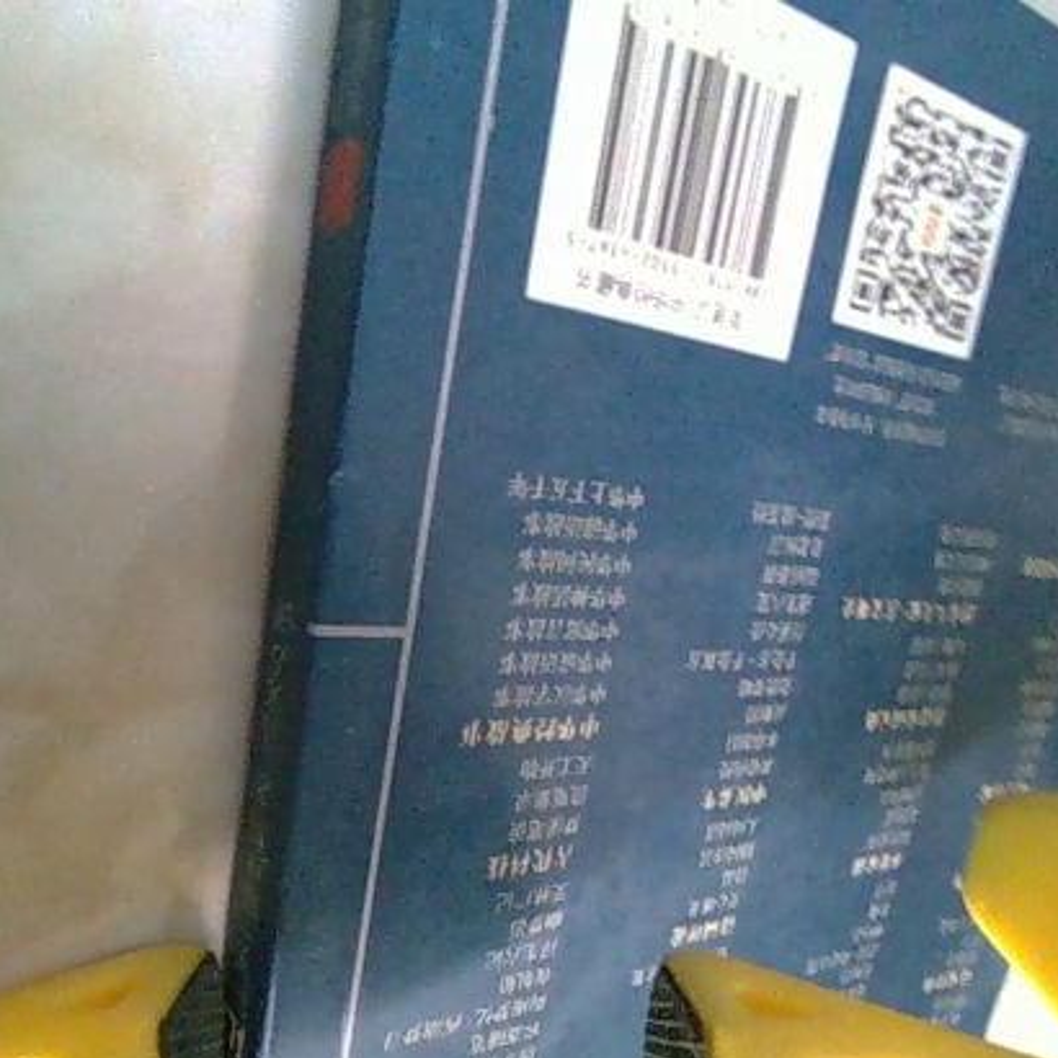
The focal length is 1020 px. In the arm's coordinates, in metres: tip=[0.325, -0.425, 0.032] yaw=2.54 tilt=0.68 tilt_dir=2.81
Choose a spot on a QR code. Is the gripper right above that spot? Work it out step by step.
QR code: at (943, 212)
Spot straight below the gripper: (422, 985)
Offset right in the picture: about 0.064 m
Offset up in the picture: about 0.072 m
Picture right, in the arm's axes = (cos(yaw), sin(yaw)) = (cos(2.54), sin(2.54)) = (-0.824, 0.566)
Picture up, in the arm's axes = (-sin(yaw), cos(yaw)) = (-0.566, -0.824)
Move = offset right * picture right + offset up * picture up = 0.064 * (-0.824, 0.566) + 0.072 * (-0.566, -0.824) = (-0.093, -0.023) m
Goal = tip + move = (0.325, -0.425) + (-0.093, -0.023) = (0.232, -0.448) m
Distance to move = sqrt((-0.093)^2 + (-0.023)^2) = 0.096 m
Lined up (within 0.02 m)? 0.096 >= 0.02, so no
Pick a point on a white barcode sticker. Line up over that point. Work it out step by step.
White barcode sticker: at (685, 169)
Spot straight below the gripper: (422, 985)
Offset right in the picture: about 0.026 m
Offset up in the picture: about 0.073 m
Picture right, in the arm's axes = (cos(yaw), sin(yaw)) = (cos(2.54), sin(2.54)) = (-0.824, 0.566)
Picture up, in the arm's axes = (-sin(yaw), cos(yaw)) = (-0.566, -0.824)
Move = offset right * picture right + offset up * picture up = 0.026 * (-0.824, 0.566) + 0.073 * (-0.566, -0.824) = (-0.063, -0.045) m
Goal = tip + move = (0.325, -0.425) + (-0.063, -0.045) = (0.262, -0.470) m
Distance to move = sqrt((-0.063)^2 + (-0.045)^2) = 0.077 m
Lined up already (within 0.02 m)? 0.077 >= 0.02, so no
